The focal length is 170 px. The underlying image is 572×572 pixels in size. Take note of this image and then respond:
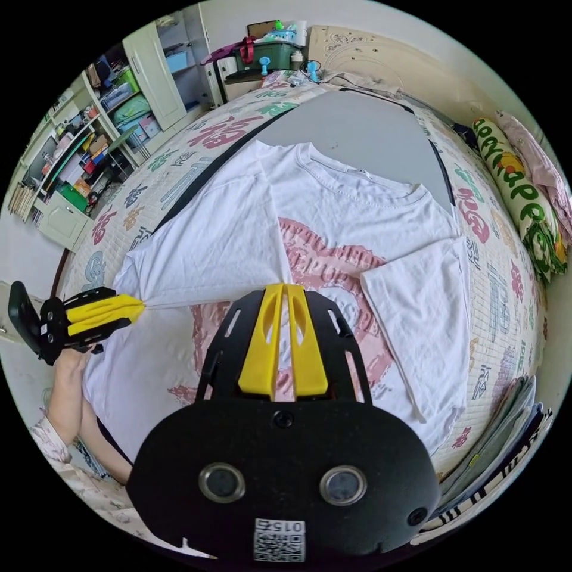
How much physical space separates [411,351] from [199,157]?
76.1 centimetres

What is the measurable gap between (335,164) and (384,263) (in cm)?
26.1

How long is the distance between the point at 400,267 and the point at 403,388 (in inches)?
7.63

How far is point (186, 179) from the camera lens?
1.278 feet

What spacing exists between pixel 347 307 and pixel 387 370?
0.379 ft

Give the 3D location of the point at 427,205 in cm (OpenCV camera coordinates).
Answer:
(31.2, -19.2, 27.1)

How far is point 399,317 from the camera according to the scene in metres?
0.227

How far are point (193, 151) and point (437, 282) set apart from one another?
0.815 meters

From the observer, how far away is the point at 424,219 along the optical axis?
0.874ft

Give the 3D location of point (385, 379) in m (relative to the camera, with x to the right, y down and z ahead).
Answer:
(0.146, 0.131, 0.208)

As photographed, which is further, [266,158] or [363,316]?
[266,158]

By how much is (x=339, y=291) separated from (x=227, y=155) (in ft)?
1.637

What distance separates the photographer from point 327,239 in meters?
0.266

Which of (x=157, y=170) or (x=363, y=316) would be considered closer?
(x=363, y=316)

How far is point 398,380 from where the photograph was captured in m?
0.205

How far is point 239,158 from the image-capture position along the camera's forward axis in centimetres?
32.0

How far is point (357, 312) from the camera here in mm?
238

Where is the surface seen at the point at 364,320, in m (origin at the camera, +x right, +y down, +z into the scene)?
(0.114, 0.042, 0.234)

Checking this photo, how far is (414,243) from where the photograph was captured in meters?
0.257

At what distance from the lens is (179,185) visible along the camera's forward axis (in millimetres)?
386

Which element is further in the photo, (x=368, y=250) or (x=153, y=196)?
(x=153, y=196)
